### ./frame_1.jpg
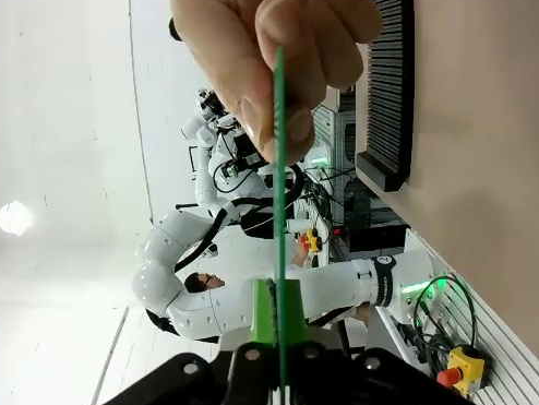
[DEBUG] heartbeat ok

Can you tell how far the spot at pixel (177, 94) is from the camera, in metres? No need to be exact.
The distance between the lens and the spot at pixel (177, 94) is 4.6 m.
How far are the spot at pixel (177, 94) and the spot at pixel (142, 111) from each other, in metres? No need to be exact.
A string stretched from the spot at pixel (177, 94) to the spot at pixel (142, 111) would measure 0.5 m.
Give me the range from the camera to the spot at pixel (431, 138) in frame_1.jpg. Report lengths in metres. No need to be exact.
The camera is separated from the spot at pixel (431, 138) in frame_1.jpg by 0.6 m.
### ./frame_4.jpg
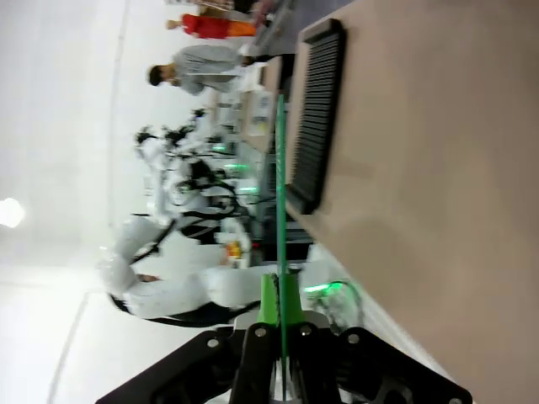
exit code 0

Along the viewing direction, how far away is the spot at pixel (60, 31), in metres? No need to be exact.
From the lens, the spot at pixel (60, 31) is about 3.3 m away.
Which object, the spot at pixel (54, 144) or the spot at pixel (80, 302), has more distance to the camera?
Given the spot at pixel (54, 144) and the spot at pixel (80, 302), the farther one from the lens is the spot at pixel (54, 144).
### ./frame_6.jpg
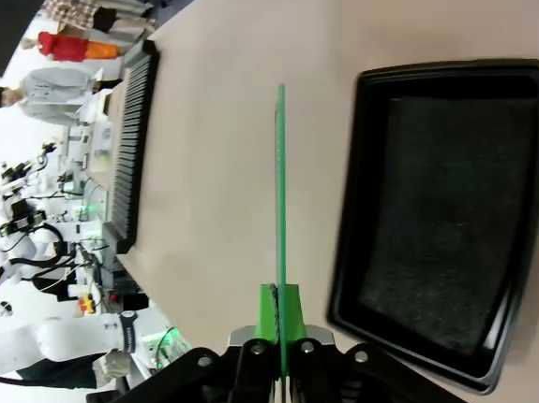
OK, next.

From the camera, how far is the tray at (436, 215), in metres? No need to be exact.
Along the camera's viewing axis, the tray at (436, 215) is 0.2 m out.
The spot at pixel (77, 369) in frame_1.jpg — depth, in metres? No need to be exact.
Relative to the camera, the spot at pixel (77, 369) in frame_1.jpg sits at a depth of 3.1 m.
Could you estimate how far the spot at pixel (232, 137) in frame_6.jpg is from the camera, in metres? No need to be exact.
The range from the camera to the spot at pixel (232, 137) in frame_6.jpg is 0.4 m.
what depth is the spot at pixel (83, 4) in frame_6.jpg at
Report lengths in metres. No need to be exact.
Measured from the camera, the spot at pixel (83, 4) in frame_6.jpg is 3.1 m away.
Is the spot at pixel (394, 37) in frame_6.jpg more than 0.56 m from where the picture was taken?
nope
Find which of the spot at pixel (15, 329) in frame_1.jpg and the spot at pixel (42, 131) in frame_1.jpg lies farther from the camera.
Ranking the spot at pixel (15, 329) in frame_1.jpg and the spot at pixel (42, 131) in frame_1.jpg by depth, the farther comes out as the spot at pixel (42, 131) in frame_1.jpg.
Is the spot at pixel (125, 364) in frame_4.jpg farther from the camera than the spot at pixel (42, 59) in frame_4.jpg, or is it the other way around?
Between the spot at pixel (42, 59) in frame_4.jpg and the spot at pixel (125, 364) in frame_4.jpg, the one that lies farther from the camera is the spot at pixel (42, 59) in frame_4.jpg.
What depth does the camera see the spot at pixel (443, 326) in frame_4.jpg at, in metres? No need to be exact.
Along the camera's viewing axis, the spot at pixel (443, 326) in frame_4.jpg is 0.4 m out.
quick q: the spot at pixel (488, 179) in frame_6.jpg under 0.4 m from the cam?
yep
